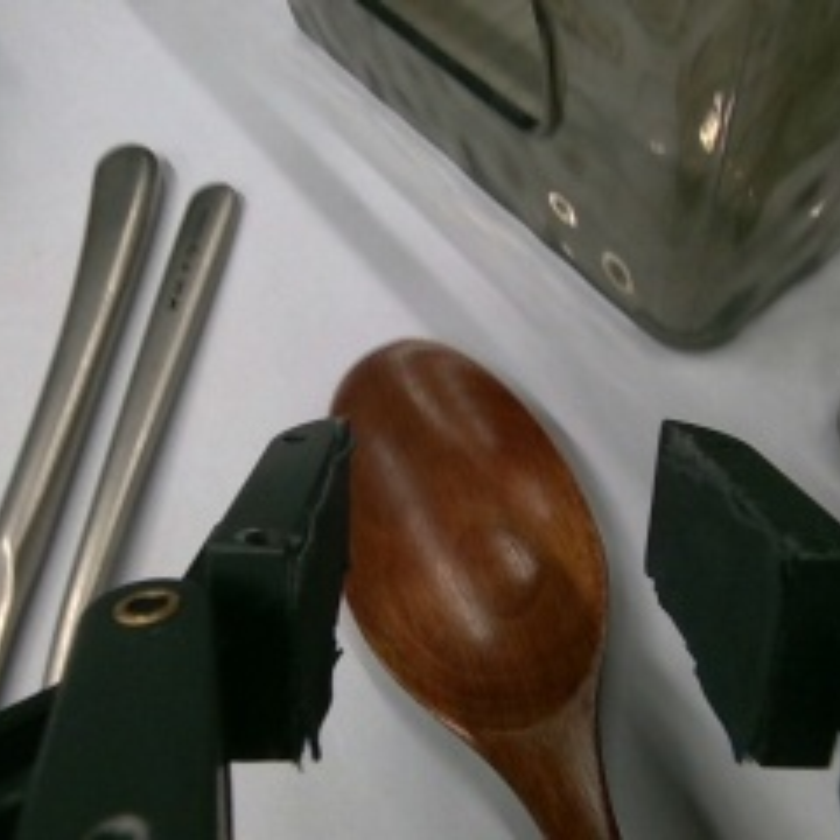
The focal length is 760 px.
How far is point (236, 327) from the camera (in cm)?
16.4
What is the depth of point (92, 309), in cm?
16.8
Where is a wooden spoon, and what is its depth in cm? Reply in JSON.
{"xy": [474, 586], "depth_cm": 9.7}
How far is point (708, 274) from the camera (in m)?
0.12
